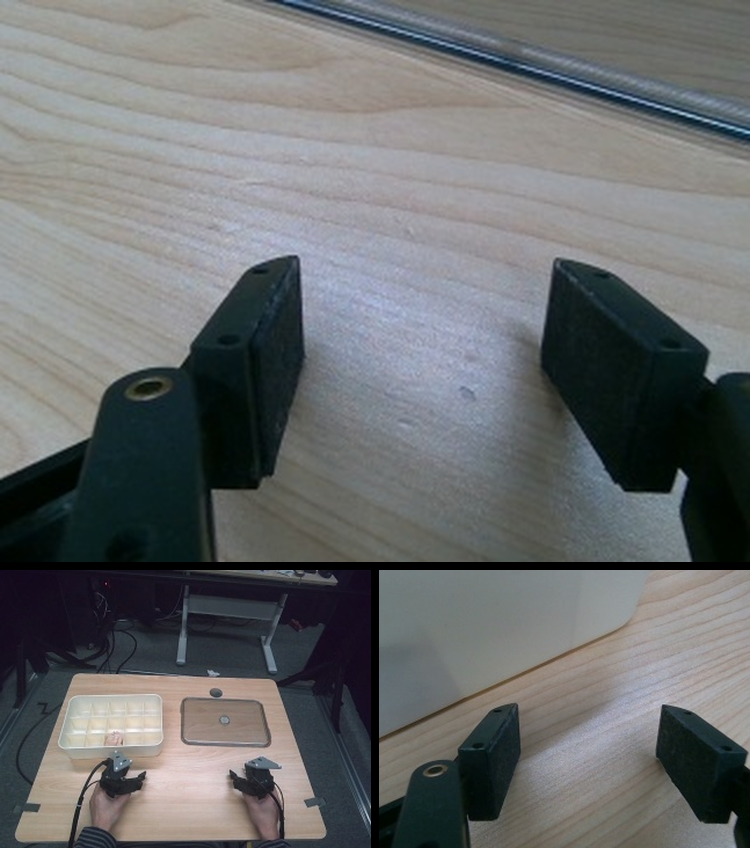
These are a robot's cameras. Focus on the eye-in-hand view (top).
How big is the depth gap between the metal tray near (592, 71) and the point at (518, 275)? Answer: Around 1.4 inches.
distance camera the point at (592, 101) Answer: Around 5.7 inches.
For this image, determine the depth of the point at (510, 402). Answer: Around 4.0 inches.
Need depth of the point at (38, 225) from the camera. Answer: Around 4.9 inches.
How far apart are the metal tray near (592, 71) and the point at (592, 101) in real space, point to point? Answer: Around 0.5 inches.
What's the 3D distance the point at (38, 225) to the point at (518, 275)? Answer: Around 4.6 inches.
